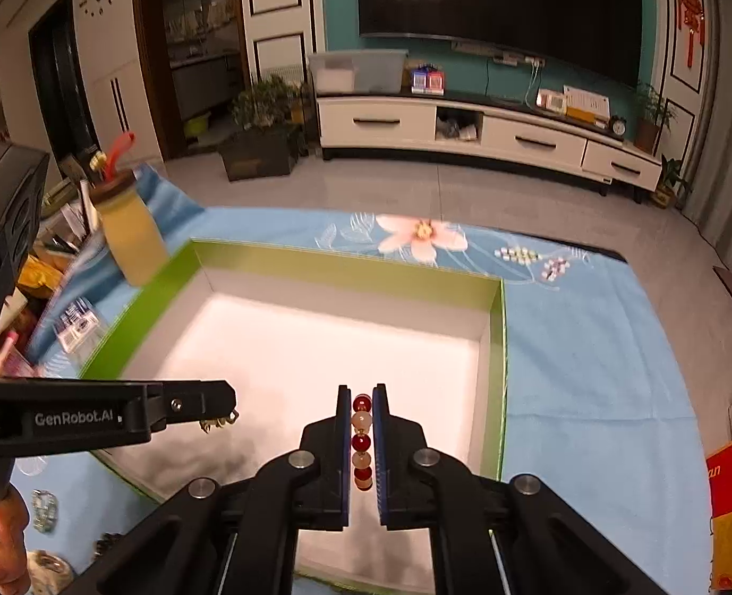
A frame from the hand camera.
Looking at this photo, would you say the point at (568, 180) is nearer to the camera than the point at (627, 415)? -> No
Looking at this photo, would you say the point at (612, 162) is nearer to the camera than the point at (334, 386)? -> No
Looking at this photo, would you say the point at (418, 193) is nearer to the camera than the point at (594, 329)? -> No
Say the depth of the point at (407, 494). Report lengths in centimetres. Number only. -> 6.5
Please estimate how far the point at (418, 193) lies from the point at (612, 162). Report lengths in centimetres. Number only. -> 118.3
